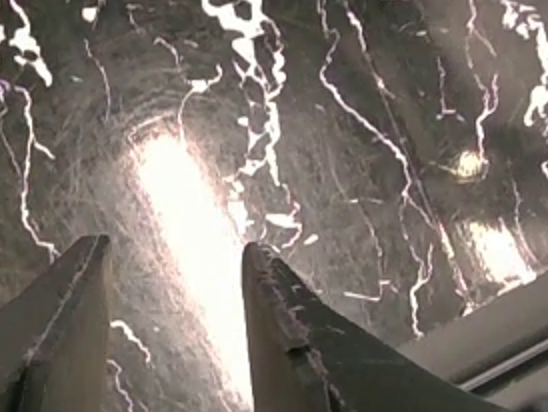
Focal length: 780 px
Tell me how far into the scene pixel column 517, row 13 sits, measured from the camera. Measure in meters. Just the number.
0.389
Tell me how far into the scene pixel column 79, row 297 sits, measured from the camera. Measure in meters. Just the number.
0.106
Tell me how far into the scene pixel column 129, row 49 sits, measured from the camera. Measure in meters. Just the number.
0.337
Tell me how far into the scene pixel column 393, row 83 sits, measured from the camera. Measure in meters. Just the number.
0.372
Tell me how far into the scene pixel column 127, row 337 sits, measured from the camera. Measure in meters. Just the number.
0.340
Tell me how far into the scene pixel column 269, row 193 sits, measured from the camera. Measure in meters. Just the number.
0.356
